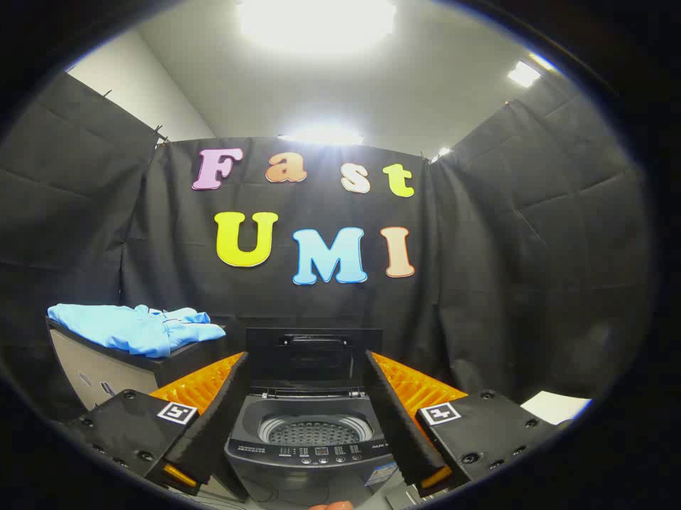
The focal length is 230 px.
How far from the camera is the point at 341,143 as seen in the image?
1.247 meters

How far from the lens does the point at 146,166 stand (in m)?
0.850

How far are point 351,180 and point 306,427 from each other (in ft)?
4.179

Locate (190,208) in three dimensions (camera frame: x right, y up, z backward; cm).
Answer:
(-75.2, 27.9, -95.7)

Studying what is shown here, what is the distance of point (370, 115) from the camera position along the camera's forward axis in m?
1.931

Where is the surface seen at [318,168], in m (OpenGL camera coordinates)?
(-0.109, 0.557, -1.189)

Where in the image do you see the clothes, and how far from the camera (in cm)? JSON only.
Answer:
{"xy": [133, 327], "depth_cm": 26.2}

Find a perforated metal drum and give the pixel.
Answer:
(314, 431)

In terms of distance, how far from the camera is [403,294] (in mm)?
1116

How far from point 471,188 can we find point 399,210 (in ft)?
1.397

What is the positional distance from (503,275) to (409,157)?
96.2 cm

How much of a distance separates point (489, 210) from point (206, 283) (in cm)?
135.2

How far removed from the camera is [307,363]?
1.700ft

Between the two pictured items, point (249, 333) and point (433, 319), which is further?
point (433, 319)

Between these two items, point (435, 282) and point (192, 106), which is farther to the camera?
point (192, 106)

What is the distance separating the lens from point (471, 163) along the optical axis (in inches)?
35.43

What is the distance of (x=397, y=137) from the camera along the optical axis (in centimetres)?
229.1

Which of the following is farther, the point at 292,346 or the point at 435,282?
the point at 435,282

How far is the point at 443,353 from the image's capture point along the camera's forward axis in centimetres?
98.0
